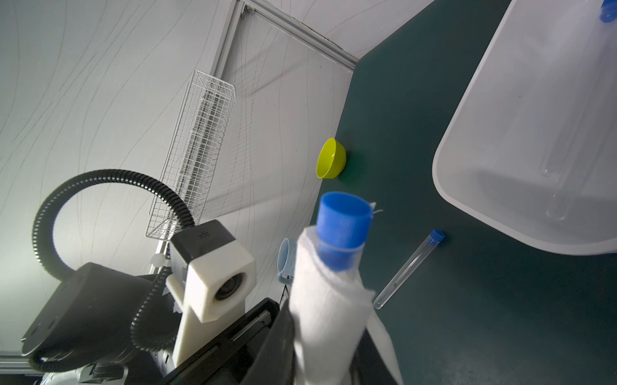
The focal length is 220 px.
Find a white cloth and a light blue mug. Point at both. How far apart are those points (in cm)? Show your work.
White cloth: pixel (322, 357), depth ~ 6.8 cm
Light blue mug: pixel (286, 261), depth ~ 57.7 cm
Offset in the image plane ~ 15.3 cm
Depth offset = 57.7 - 6.8 = 50.9 cm
Total distance = sqrt(offset in the image plane**2 + depth offset**2) = sqrt(15.3**2 + 50.9**2) = 53.1 cm
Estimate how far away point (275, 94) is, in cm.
67.8
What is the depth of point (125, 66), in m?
0.54
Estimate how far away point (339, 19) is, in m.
0.59
